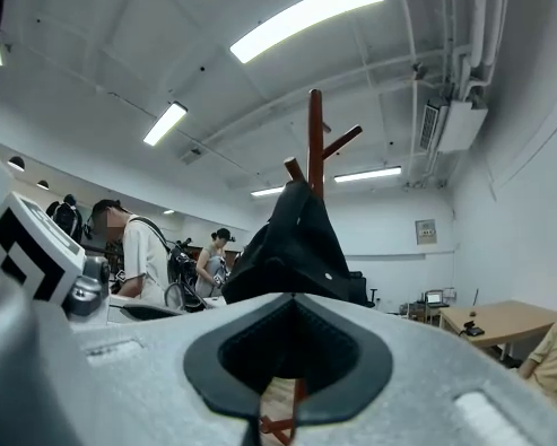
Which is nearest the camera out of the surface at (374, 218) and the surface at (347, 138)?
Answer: the surface at (347, 138)
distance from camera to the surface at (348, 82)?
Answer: 1.67 m
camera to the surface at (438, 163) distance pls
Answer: 2.45 m
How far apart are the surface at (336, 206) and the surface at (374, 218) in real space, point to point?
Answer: 1.03 m
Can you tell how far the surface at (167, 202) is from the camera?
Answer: 3.52 m
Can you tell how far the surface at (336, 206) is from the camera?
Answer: 4.27 m
